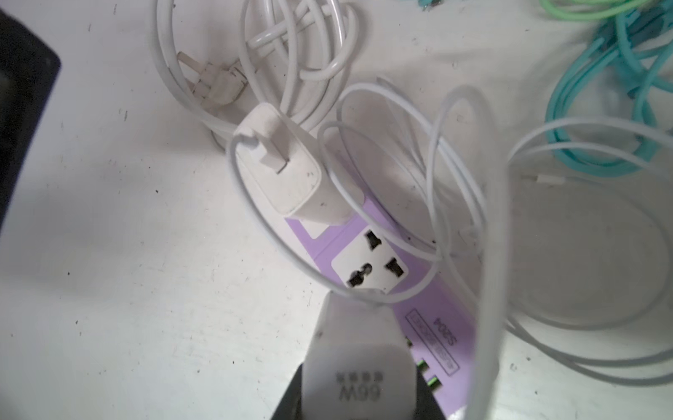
In this image, which is closer: the surface at (46, 388) or the surface at (647, 83)?
[A] the surface at (46, 388)
[B] the surface at (647, 83)
[B]
What is the depth value of the surface at (420, 240)?
[A] 178 mm
[B] 117 mm
[A]
is the surface at (381, 37) behind the surface at (185, 218) depth-wise
[A] No
[B] Yes
[A]
Distance from the surface at (381, 37) to the surface at (420, 240)?
[A] 21 mm
[B] 39 mm
[C] 138 mm
[D] 74 mm
[C]
depth from camera for the surface at (231, 69)
[A] 127 mm
[B] 245 mm
[B]
Depth to the surface at (188, 361), please.
[A] 236 mm
[B] 447 mm
[A]
